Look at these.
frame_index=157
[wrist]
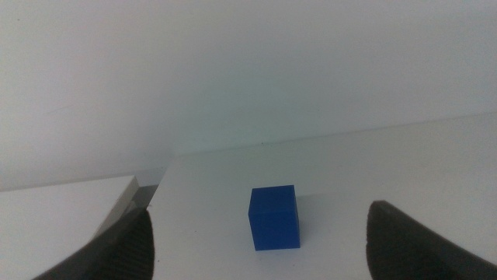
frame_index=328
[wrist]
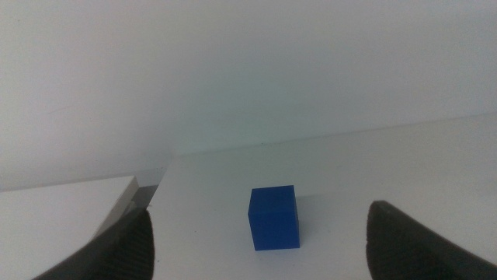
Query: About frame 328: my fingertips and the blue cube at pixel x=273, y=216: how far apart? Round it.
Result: 26 centimetres
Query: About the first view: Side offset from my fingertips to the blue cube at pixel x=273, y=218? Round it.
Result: right 2 centimetres
